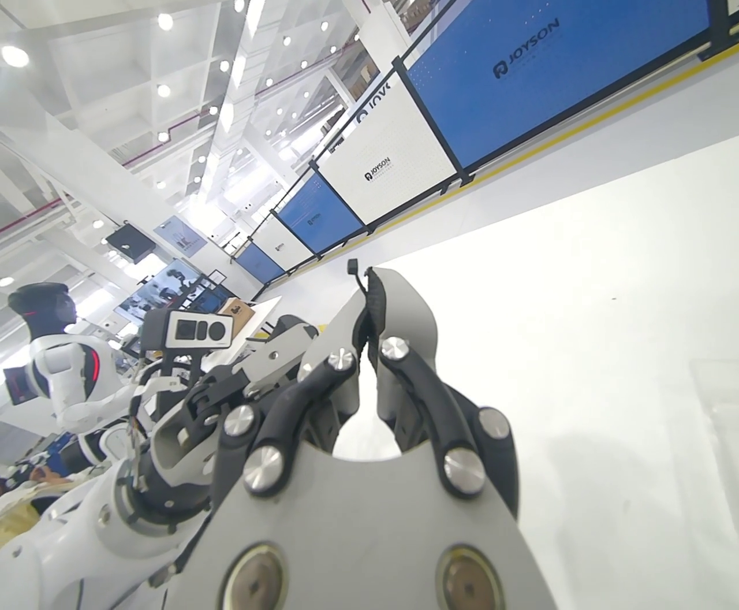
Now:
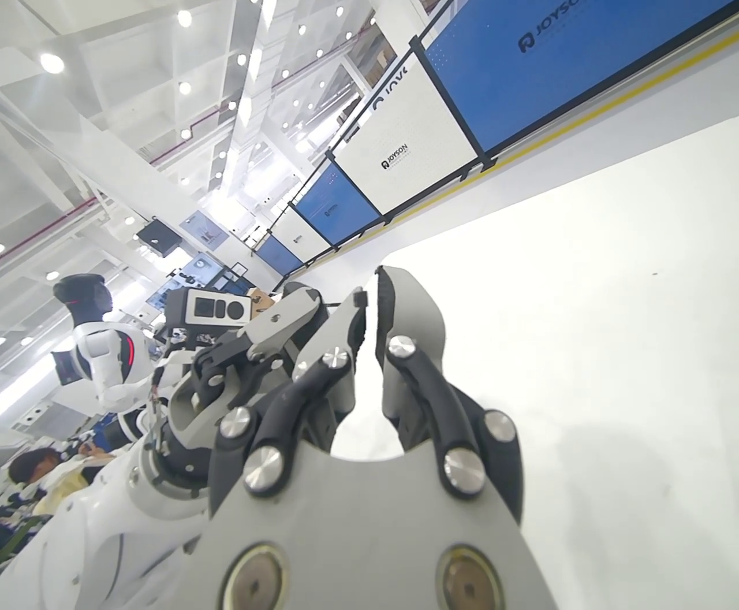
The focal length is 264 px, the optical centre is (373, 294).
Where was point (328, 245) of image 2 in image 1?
[310, 253]
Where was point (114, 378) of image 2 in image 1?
[75, 396]
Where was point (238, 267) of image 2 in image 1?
[216, 275]
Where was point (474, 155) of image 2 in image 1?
[454, 170]
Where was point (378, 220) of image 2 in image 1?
[361, 230]
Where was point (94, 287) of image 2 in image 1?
[56, 297]
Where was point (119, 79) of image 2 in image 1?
[92, 78]
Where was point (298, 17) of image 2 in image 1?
[283, 29]
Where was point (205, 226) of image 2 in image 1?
[181, 232]
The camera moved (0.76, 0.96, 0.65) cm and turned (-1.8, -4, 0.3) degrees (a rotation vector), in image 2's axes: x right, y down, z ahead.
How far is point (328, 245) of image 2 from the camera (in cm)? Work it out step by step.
Match in image 1: (310, 253)
Lens distortion: small
Corrected for the turn = (310, 253) rotated by (1.8, 4, -0.3) degrees = (329, 245)
Shift in x = 329 - 328 = 1 px, too small to triangulate
Estimated depth ≈ 392.0 cm
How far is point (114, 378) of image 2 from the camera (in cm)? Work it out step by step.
Match in image 1: (75, 396)
Lens distortion: too large to triangulate
Estimated depth ≈ 124.4 cm
